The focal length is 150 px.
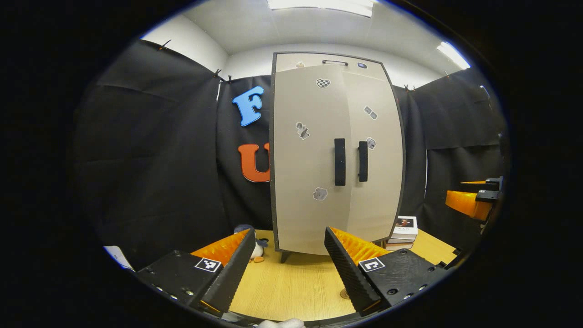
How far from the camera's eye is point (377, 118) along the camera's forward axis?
0.406 meters

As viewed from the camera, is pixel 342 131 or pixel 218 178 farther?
pixel 218 178

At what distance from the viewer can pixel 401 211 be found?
0.915m

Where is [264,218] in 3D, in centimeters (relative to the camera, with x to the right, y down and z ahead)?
(-19.4, 44.1, 100.4)

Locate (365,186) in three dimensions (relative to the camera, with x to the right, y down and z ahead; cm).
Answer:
(23.9, 7.4, 41.9)

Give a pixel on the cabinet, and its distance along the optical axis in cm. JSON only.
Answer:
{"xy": [337, 155], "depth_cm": 39.2}

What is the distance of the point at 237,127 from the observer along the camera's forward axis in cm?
98.2

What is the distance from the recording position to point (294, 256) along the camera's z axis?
58.6 cm

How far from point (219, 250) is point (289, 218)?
15.36 inches

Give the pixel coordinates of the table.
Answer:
[291, 282]

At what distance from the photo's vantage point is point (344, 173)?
388mm

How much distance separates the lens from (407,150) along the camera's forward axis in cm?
90.7

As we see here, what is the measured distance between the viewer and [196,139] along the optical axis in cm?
77.0

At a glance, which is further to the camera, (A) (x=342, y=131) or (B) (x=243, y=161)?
(B) (x=243, y=161)

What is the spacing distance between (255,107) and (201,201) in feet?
2.740

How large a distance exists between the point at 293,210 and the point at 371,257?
389mm

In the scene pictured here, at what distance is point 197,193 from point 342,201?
0.827 metres

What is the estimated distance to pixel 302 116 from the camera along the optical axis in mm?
423

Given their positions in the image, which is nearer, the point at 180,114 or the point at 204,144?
the point at 180,114
